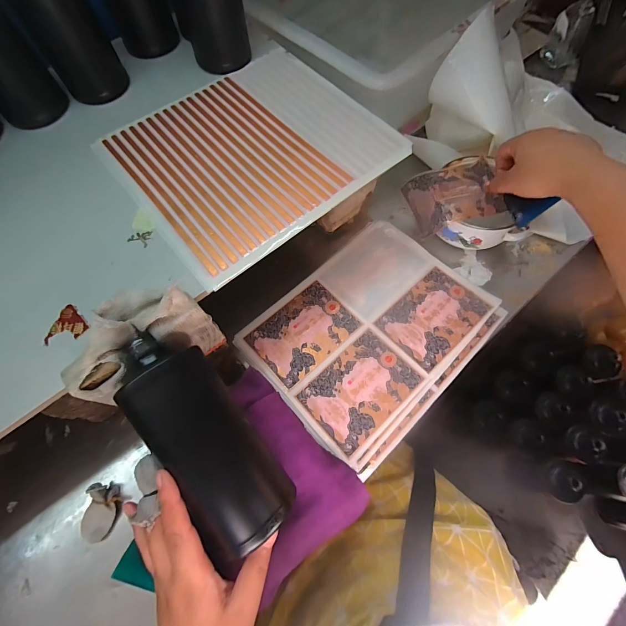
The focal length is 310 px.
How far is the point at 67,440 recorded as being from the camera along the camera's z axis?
371 millimetres

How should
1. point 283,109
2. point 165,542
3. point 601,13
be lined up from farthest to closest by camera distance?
point 601,13
point 283,109
point 165,542

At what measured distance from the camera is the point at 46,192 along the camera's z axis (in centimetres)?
45.7

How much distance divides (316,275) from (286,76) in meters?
0.280

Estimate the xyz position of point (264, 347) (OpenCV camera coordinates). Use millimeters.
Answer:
(-65, 46, 413)

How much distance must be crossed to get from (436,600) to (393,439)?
0.504 feet

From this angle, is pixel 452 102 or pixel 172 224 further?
pixel 452 102

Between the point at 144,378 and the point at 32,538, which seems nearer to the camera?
the point at 144,378

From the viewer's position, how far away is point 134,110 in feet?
1.443

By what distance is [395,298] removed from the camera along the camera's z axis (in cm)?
43.7

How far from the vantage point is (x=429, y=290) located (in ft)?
1.446

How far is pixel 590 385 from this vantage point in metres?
0.670

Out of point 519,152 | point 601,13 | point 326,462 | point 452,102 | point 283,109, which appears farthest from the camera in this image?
point 601,13

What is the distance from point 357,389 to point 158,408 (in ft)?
0.744

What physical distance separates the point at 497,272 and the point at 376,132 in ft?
0.854

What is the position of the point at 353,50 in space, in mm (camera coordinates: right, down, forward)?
(74, -479, 561)

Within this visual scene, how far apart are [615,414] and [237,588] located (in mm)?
827

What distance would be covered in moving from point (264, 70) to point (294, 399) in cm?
46.0

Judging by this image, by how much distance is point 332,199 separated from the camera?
350 millimetres

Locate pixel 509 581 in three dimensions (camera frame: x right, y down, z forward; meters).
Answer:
(0.224, 0.307, 0.352)

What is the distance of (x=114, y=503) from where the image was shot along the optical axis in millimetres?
336

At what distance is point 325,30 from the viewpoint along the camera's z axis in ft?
1.973
